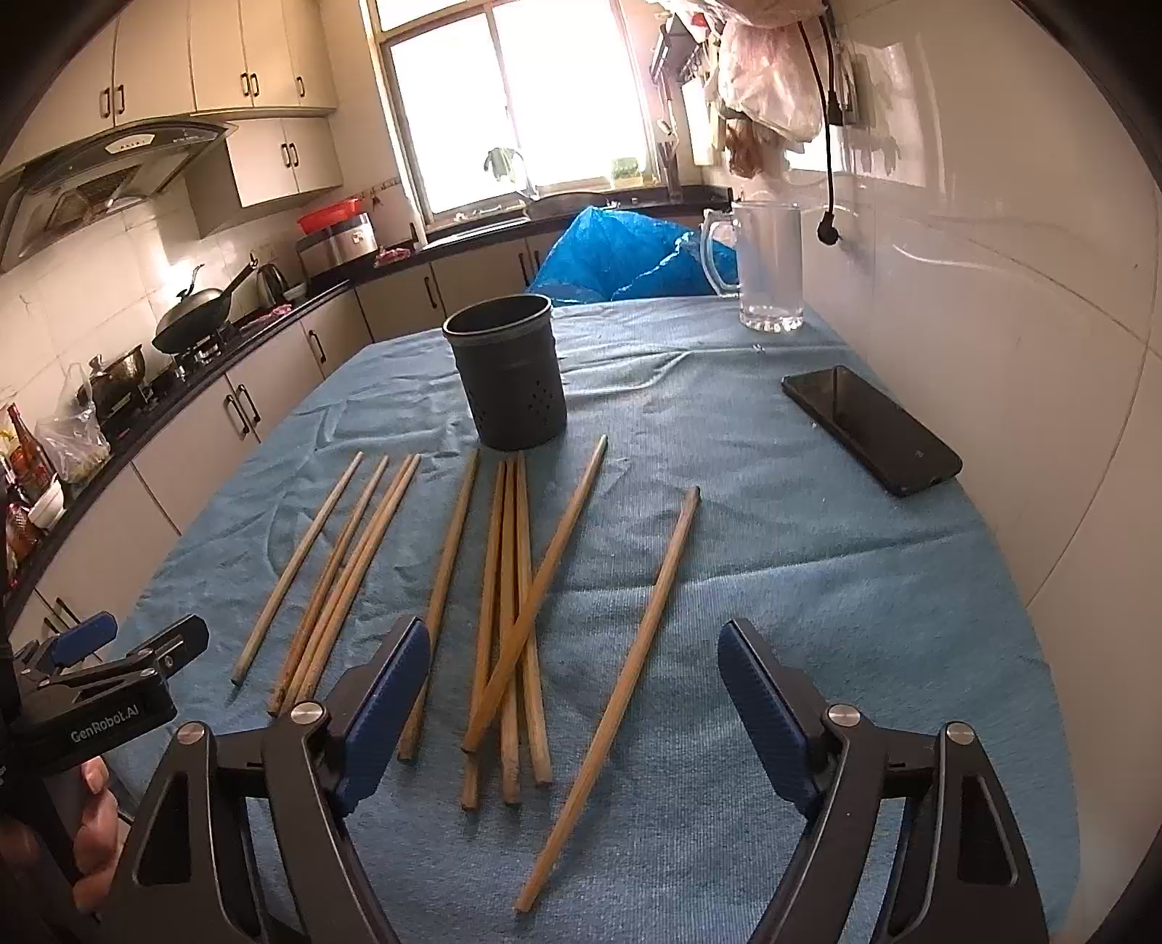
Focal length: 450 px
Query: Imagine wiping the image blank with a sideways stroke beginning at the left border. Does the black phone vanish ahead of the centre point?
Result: no
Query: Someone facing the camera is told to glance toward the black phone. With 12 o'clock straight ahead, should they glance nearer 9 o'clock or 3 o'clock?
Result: 9 o'clock
